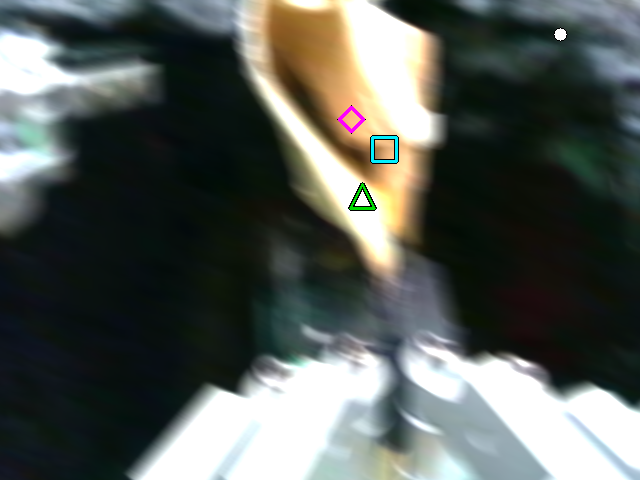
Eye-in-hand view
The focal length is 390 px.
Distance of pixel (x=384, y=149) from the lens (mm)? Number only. 114
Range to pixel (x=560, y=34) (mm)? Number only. 113
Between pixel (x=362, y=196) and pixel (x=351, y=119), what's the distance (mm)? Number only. 17
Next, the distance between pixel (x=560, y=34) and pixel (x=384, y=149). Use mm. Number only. 59
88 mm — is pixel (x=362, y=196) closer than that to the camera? No.
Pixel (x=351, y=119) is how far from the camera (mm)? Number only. 110
